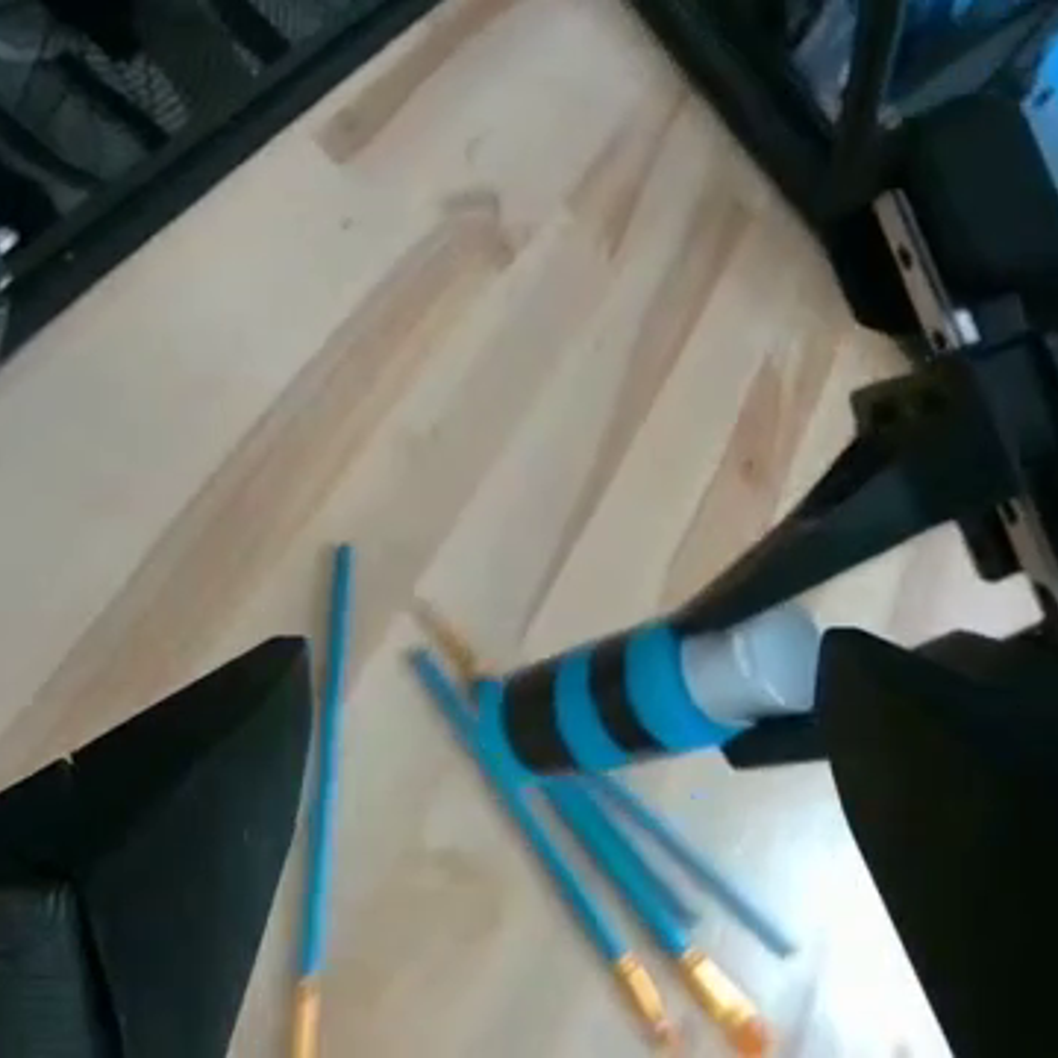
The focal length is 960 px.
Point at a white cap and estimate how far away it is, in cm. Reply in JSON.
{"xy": [747, 662], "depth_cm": 20.4}
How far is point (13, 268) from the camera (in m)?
0.28
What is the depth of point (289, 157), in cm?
34.8
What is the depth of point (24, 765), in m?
0.24
